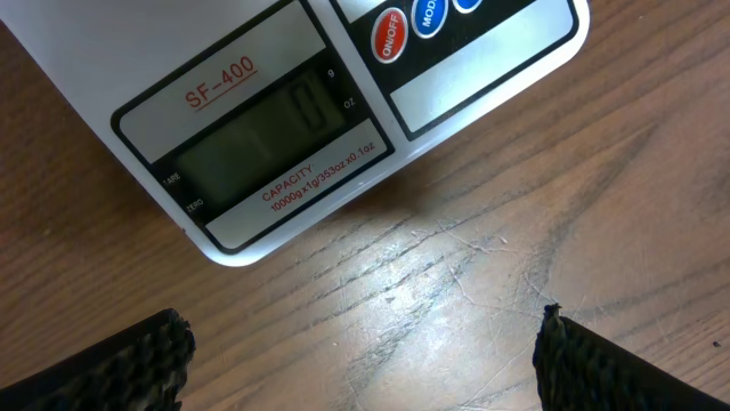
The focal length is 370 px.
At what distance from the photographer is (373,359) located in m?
0.16

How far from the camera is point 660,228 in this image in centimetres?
15.9

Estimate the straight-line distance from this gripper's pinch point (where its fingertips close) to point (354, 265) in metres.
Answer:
0.06

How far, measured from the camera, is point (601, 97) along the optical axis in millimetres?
144

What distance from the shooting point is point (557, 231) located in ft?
0.51

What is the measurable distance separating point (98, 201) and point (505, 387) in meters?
0.19

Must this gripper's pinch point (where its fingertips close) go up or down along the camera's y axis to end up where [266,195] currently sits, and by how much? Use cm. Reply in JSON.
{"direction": "up", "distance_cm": 3.7}

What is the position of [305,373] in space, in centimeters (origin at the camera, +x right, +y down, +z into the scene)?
(-2.7, 7.2, 15.8)

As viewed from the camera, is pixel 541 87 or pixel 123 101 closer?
pixel 123 101

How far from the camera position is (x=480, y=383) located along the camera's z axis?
168 millimetres

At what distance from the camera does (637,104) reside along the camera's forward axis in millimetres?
146

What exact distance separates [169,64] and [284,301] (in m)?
0.09

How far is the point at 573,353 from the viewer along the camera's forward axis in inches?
3.31

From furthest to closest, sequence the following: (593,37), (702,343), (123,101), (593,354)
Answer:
(702,343), (593,37), (123,101), (593,354)

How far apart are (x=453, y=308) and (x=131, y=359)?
0.392ft

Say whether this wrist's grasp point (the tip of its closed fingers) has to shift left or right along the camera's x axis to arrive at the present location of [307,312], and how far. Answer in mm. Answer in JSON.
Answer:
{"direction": "left", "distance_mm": 24}

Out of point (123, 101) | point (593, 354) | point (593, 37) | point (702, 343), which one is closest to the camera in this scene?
point (593, 354)

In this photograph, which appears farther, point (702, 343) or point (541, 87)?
point (702, 343)

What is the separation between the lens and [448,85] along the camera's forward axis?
0.12m

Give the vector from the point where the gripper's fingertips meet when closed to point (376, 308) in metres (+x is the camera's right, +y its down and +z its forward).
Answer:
(0.005, 0.009, 0.059)

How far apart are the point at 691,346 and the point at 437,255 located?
5.37 inches

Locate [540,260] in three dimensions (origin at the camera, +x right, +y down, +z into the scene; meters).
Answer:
(0.073, 0.023, 0.157)

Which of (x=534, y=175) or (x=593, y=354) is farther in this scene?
(x=534, y=175)

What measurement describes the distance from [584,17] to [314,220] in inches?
4.42

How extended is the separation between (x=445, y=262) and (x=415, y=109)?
0.07 meters

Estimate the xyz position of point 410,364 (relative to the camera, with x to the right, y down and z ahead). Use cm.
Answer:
(1.9, 7.0, 16.2)

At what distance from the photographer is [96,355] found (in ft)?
0.22
